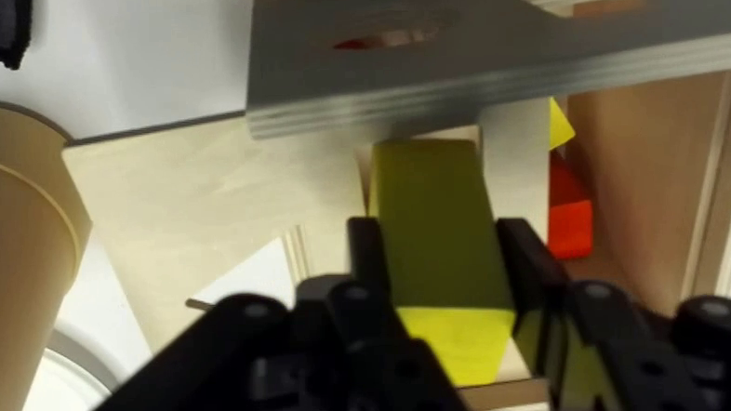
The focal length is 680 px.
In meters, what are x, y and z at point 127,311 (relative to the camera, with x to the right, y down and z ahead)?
(-0.140, 0.063, 0.393)

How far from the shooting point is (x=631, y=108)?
0.848ft

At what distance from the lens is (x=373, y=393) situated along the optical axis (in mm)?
93

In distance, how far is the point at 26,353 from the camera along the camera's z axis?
24.7cm

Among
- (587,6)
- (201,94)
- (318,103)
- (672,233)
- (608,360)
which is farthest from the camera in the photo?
(201,94)

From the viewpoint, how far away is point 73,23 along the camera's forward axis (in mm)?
288

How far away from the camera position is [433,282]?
0.489ft

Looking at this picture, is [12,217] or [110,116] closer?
[12,217]

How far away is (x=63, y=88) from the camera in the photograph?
0.305 meters

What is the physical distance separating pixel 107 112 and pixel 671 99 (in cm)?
23.7

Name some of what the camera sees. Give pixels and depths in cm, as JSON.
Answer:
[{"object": "red block", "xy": [570, 219], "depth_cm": 29.1}, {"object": "upright yellow block", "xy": [439, 219], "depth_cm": 16.3}]

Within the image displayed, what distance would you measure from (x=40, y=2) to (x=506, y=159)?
0.212 metres

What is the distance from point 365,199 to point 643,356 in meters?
0.105

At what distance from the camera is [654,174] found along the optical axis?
0.821ft

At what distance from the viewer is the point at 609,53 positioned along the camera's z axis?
6.73 inches

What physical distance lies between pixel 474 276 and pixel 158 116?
216 millimetres

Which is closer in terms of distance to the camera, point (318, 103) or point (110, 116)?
point (318, 103)

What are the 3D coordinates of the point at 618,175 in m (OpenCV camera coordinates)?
(0.099, -0.012, 0.278)
